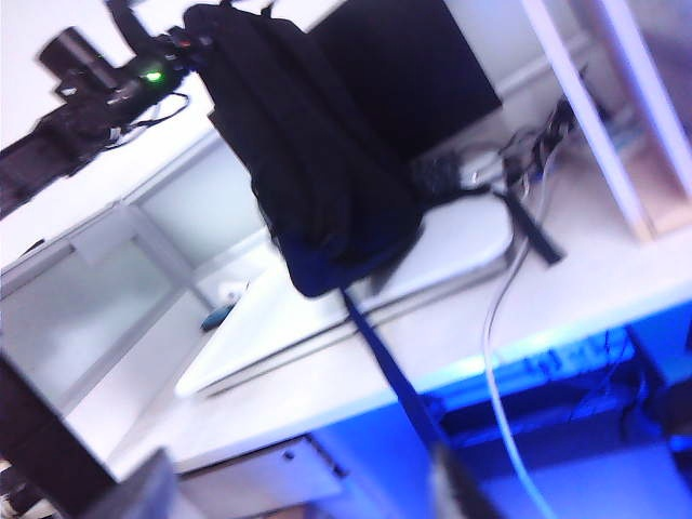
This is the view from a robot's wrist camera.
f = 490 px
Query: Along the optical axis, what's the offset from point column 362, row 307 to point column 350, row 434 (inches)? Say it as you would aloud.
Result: eight inches
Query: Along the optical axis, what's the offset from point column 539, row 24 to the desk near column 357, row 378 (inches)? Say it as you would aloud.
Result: nine inches
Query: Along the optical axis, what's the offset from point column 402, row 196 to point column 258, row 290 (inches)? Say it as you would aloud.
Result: sixteen inches
